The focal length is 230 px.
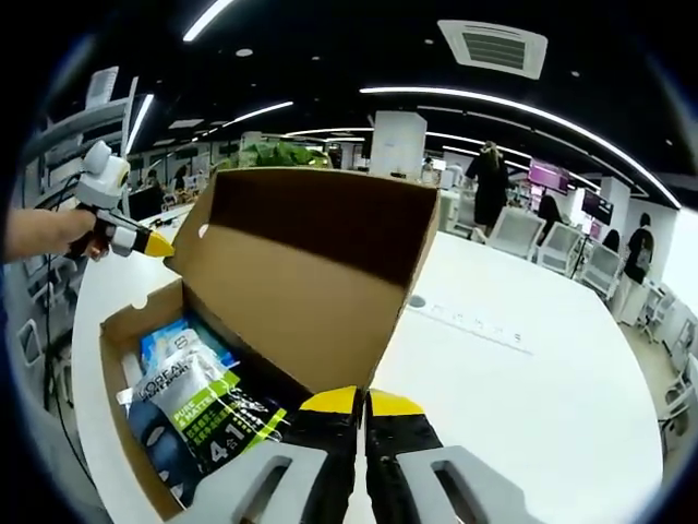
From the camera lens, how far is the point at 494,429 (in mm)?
194

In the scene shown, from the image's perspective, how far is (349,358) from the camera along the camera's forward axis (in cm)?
15.2

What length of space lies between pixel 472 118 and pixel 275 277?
5999 millimetres

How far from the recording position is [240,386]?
0.161 metres

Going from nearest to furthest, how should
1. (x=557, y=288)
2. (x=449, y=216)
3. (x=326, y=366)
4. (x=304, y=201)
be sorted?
(x=326, y=366) < (x=304, y=201) < (x=557, y=288) < (x=449, y=216)

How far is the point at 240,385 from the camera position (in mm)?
162

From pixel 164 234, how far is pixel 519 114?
18.370 ft

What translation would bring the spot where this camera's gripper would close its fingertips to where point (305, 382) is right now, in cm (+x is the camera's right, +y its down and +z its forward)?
(-5.0, 1.9, 2.5)

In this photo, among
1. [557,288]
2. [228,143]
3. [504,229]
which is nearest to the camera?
[557,288]

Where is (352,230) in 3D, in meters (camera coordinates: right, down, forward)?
(-0.005, -0.036, 0.168)

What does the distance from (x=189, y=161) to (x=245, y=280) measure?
6.800 meters

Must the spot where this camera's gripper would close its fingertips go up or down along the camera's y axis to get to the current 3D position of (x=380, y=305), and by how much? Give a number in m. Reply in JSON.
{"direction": "up", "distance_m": 0.038}

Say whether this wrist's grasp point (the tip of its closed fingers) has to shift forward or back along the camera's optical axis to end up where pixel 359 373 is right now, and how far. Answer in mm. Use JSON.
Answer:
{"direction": "forward", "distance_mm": 19}

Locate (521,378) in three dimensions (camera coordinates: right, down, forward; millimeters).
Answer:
(244, 147, 261)

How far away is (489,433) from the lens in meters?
0.190

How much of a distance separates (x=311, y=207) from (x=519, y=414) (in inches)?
13.38

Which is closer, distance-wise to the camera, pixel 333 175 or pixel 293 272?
pixel 333 175

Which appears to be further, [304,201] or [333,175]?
[304,201]

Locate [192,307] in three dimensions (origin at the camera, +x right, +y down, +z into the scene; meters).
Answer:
(-0.223, 0.036, 0.249)

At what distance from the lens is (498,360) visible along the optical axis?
29.6cm

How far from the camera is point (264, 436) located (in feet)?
0.417

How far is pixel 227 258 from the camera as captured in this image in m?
0.224

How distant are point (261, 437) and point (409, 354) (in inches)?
9.05

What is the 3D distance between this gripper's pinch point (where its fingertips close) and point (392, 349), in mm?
195

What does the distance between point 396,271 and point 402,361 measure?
0.184 m

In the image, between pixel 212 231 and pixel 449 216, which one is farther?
pixel 449 216

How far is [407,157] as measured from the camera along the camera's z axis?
4.953m
